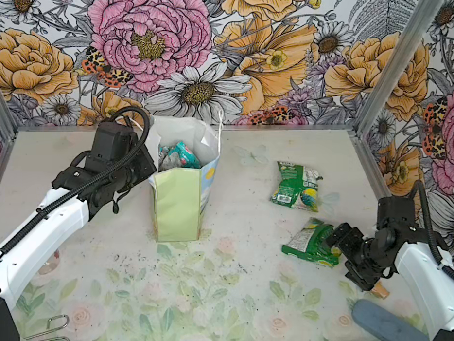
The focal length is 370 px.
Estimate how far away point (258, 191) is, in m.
1.085
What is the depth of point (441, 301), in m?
0.477
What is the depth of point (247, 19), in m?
0.988
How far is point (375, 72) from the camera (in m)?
1.120
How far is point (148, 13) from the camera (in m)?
0.971
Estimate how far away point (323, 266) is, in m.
0.896
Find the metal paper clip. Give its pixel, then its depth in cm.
(39, 336), 82.8 cm
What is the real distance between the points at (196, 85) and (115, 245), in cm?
54.0
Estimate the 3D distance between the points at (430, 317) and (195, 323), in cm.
48.6
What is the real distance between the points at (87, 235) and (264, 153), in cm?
59.9
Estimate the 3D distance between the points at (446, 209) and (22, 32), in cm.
118.3
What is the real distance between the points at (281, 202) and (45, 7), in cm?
81.6
